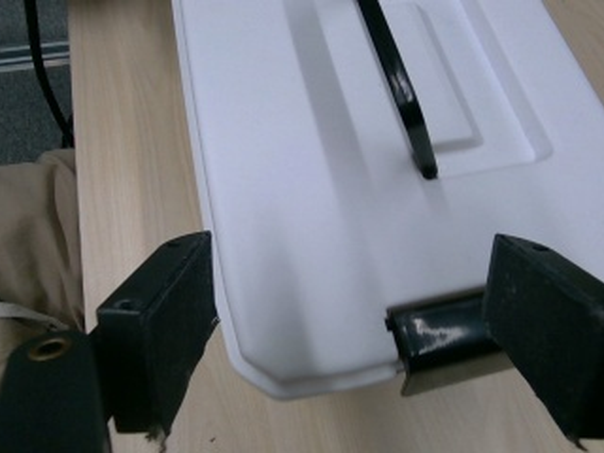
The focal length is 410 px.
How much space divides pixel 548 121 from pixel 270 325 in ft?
0.487

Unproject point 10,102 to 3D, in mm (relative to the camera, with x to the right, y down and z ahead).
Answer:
(-782, -332, 1107)

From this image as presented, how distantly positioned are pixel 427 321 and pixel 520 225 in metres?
0.057

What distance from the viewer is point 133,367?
6.7cm

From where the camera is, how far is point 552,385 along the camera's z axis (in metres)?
0.075

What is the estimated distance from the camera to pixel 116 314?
0.212 feet

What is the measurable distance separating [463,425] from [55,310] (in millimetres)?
361

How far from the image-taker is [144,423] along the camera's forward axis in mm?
70

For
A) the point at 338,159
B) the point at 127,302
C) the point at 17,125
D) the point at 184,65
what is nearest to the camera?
the point at 127,302

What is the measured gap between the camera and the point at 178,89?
346 mm

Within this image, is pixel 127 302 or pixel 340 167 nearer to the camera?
pixel 127 302

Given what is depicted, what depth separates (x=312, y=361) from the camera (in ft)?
0.439

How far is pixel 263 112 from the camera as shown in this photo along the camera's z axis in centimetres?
17.0

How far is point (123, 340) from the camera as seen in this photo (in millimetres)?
66

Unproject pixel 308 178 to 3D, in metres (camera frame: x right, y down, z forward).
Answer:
(0.003, -0.018, 0.158)

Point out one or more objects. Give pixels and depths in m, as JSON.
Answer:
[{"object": "lid", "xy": [363, 170], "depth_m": 0.160}]

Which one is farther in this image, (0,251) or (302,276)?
(0,251)

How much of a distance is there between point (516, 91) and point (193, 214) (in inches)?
8.65
